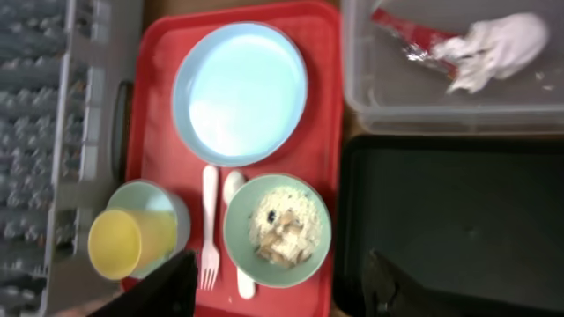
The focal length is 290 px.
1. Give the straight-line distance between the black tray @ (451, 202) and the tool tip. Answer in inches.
10.6 inches.
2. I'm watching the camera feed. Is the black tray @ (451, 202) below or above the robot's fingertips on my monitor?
Above.
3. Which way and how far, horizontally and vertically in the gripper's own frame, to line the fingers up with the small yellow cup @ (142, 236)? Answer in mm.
148 millimeters to the left; 133 millimeters down.
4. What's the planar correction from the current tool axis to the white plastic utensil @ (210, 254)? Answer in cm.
9.0 centimeters to the left; 19.4 centimeters down.
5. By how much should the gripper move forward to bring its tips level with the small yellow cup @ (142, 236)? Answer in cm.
17.0 centimeters.
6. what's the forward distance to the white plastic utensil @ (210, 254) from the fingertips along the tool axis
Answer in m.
0.210 meters.
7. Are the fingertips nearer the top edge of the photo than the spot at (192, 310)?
Yes.
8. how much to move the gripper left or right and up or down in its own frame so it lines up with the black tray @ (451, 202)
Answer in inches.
7.0 inches to the right; 3.7 inches down.
